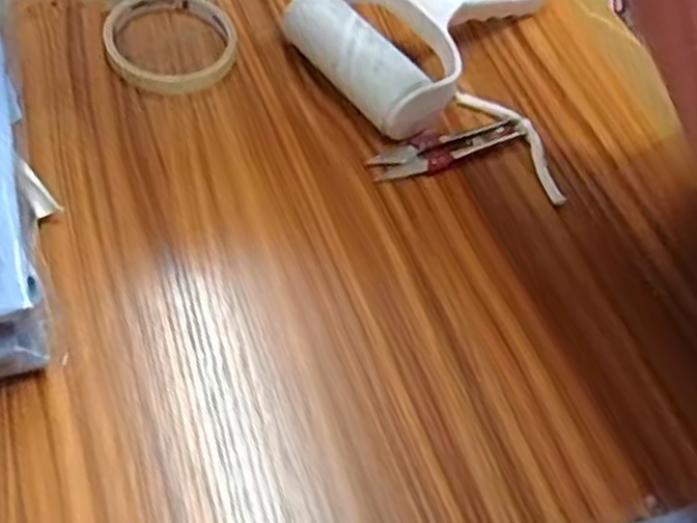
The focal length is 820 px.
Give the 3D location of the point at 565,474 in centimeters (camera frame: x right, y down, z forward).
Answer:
(9.7, 9.5, 38.1)

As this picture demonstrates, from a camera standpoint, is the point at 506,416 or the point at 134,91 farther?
the point at 134,91

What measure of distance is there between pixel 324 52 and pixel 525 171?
14.1 centimetres

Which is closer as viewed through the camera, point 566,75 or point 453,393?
point 453,393

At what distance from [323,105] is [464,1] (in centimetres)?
11.4

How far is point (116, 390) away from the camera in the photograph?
1.266 feet

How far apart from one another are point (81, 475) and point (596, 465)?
0.231 meters

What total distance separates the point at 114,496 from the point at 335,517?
0.097m

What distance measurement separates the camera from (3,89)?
407 mm

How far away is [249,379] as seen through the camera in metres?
0.398

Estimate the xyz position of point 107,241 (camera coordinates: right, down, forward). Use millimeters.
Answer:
(-130, -11, 437)

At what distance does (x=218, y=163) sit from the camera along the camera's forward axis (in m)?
0.479

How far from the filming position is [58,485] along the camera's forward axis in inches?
14.11

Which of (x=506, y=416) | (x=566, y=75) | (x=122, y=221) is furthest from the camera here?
(x=566, y=75)

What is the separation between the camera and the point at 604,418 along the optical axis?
0.404 m

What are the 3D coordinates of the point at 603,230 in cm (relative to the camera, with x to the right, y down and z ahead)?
(14.8, -1.8, 48.7)

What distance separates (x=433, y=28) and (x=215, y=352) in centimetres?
24.6

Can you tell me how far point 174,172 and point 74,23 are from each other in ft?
0.473

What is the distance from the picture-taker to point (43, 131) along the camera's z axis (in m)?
0.473

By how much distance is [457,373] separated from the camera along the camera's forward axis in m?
0.411

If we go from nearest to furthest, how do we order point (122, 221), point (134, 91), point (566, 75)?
point (122, 221) → point (134, 91) → point (566, 75)

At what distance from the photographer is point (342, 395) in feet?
1.307

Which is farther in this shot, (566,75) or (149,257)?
(566,75)
